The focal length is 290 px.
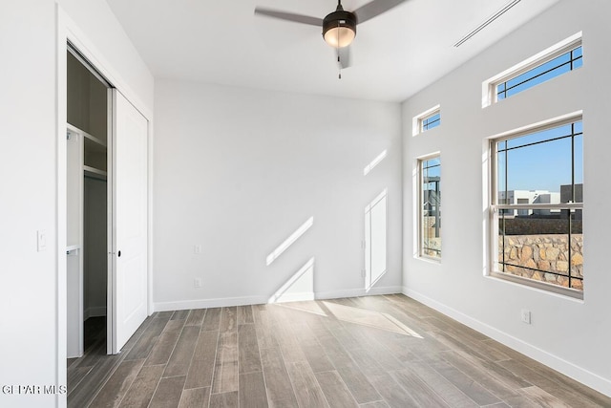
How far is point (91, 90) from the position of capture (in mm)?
3553

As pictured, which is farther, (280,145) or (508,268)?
(280,145)

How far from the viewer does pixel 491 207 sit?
3.22 meters

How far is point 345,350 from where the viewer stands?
282 cm

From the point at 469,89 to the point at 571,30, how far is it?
3.46ft

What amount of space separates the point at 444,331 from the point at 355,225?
1818 mm

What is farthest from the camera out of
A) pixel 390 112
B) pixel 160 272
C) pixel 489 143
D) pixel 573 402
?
pixel 390 112

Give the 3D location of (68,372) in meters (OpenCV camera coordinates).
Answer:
(-1.95, 1.38, 2.42)

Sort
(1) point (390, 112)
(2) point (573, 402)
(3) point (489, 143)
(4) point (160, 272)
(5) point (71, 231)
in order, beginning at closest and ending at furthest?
(2) point (573, 402), (5) point (71, 231), (3) point (489, 143), (4) point (160, 272), (1) point (390, 112)

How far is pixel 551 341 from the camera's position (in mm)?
2494

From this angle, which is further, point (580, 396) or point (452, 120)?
point (452, 120)

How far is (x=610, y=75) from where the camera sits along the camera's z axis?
2096mm

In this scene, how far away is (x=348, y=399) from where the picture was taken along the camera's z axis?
2090 mm

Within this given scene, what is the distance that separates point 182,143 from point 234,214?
1150 millimetres

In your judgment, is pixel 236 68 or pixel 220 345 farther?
pixel 236 68

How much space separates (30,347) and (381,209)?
411cm

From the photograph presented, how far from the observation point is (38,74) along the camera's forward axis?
1.59 metres

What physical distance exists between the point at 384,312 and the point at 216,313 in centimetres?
215

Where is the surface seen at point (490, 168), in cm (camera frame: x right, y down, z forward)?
(203, -39, 324)

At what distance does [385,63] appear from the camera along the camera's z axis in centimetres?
345

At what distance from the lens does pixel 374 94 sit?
4.35 metres

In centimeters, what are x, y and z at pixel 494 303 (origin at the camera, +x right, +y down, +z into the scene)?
(196, 103, 306)

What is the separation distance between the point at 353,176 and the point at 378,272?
1.55 metres
